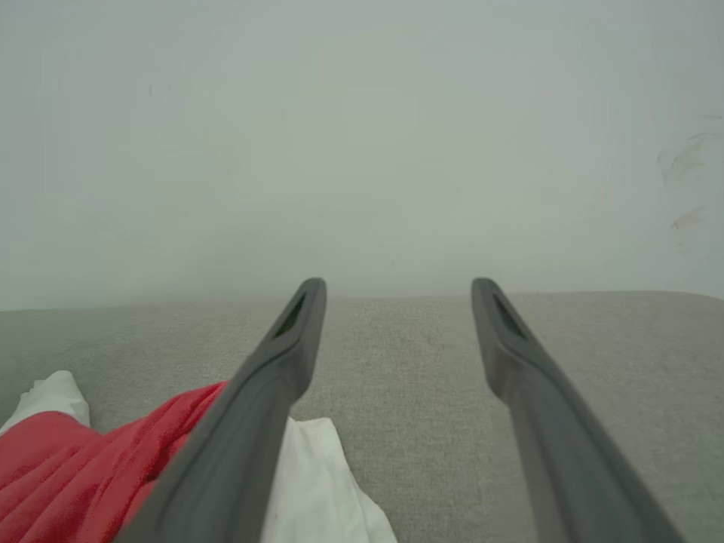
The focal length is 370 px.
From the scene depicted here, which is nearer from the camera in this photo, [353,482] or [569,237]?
[353,482]

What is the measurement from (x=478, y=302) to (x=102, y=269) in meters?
0.749

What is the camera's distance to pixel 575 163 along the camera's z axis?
484mm

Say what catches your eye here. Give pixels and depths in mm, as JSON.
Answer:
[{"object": "pale wall", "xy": [396, 113], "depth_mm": 490}]

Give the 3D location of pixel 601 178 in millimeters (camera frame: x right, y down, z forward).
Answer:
(338, -132, 486)

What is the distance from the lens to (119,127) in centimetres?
55.3

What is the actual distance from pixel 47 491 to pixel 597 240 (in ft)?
2.060

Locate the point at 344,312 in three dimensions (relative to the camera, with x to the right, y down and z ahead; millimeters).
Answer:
(-19, 45, 406)

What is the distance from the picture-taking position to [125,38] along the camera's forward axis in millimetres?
498

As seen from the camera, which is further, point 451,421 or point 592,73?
point 592,73

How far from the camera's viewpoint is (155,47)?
1.633ft

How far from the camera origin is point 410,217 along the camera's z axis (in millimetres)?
550

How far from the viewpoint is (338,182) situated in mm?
541

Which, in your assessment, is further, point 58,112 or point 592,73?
point 58,112

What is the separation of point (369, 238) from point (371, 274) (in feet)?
0.200

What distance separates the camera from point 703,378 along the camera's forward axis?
0.252 m

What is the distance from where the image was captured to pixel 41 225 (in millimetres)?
645

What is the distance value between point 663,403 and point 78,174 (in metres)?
0.786
